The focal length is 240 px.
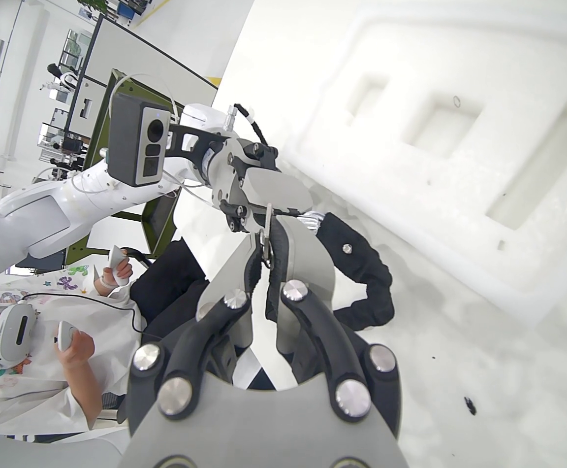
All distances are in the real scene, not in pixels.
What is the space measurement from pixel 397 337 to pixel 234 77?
58.4 centimetres

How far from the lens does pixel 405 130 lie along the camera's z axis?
0.228 metres

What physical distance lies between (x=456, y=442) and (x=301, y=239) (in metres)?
0.251

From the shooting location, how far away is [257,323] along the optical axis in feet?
1.240

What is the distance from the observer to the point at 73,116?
4.506 ft

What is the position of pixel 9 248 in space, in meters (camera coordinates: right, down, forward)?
(-0.386, 0.020, 0.288)

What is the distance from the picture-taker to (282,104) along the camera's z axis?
0.398m

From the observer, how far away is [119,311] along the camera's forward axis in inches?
27.79

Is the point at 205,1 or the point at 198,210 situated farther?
the point at 205,1

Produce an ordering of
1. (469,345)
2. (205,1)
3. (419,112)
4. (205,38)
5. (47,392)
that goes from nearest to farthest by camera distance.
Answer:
(469,345) → (419,112) → (47,392) → (205,38) → (205,1)

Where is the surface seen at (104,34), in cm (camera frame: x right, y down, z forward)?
(-106.4, -118.8, 125.0)

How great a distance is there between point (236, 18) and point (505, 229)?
258.1 cm

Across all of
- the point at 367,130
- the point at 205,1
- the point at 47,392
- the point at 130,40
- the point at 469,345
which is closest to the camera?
the point at 469,345

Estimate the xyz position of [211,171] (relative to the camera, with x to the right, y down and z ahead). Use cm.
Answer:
(-8.0, -6.7, 25.1)

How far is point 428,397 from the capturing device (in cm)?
21.6

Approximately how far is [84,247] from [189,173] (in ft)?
2.844

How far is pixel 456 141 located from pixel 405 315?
171mm

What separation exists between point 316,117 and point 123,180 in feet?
0.757

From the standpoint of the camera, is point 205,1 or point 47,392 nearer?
point 47,392

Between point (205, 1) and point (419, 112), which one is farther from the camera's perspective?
point (205, 1)

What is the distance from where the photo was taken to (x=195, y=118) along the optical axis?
309mm

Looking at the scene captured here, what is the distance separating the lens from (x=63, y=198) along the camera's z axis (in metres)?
0.301

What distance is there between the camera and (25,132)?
397.9 cm
